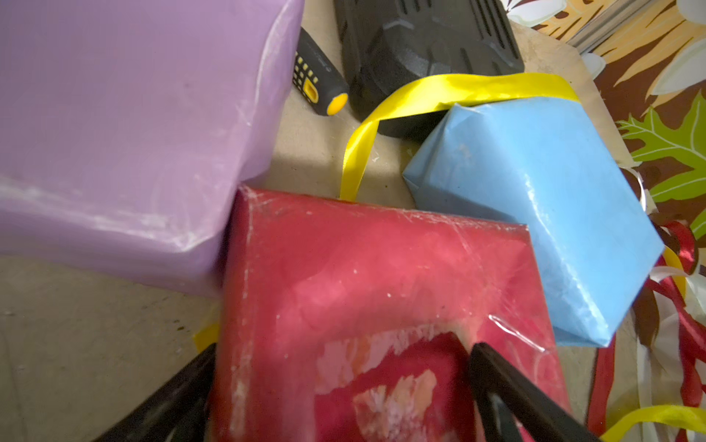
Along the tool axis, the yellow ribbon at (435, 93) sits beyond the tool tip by nine centimetres.
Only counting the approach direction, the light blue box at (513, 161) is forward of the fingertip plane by seven centimetres.
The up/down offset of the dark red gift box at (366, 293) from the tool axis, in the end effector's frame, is three centimetres up.
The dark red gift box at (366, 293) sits eight centimetres from the camera.
